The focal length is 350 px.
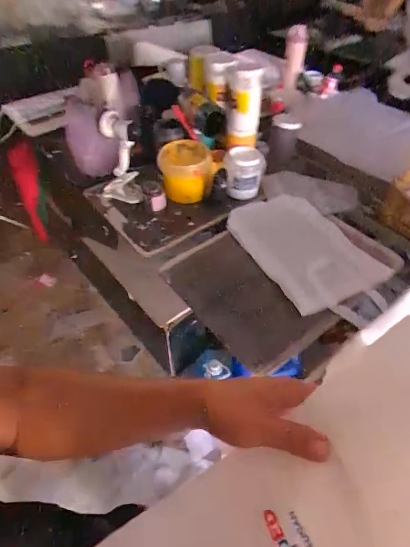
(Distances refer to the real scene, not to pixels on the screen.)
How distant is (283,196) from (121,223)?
53.3 cm

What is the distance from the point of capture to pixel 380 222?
3.490 feet

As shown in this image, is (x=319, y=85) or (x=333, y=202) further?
(x=319, y=85)

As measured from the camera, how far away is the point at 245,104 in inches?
43.10

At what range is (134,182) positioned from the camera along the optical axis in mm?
1108

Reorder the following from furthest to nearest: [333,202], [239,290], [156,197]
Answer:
[333,202] → [156,197] → [239,290]

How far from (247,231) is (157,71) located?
2.956 ft

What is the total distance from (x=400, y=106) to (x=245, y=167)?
171.2cm

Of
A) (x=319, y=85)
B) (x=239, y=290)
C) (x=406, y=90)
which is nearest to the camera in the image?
(x=239, y=290)

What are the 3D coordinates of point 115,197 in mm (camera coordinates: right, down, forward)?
(-297, -252, 1147)

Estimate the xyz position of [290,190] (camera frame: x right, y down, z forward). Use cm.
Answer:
(27.8, -27.0, 113.4)

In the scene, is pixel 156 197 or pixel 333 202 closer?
pixel 156 197

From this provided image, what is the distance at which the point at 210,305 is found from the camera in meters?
0.953

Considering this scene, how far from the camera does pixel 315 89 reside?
1.734 meters

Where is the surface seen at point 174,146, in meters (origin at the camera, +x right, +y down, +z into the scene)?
(-0.097, -0.400, 1.095)

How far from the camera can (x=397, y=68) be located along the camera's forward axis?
2012 mm

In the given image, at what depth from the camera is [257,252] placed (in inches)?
43.44

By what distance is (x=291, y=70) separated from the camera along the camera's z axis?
1.705 metres

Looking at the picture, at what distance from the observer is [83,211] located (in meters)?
1.206

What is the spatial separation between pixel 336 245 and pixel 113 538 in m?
0.884

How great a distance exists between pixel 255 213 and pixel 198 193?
192mm

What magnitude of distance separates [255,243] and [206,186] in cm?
23.5

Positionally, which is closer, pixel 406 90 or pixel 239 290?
pixel 239 290
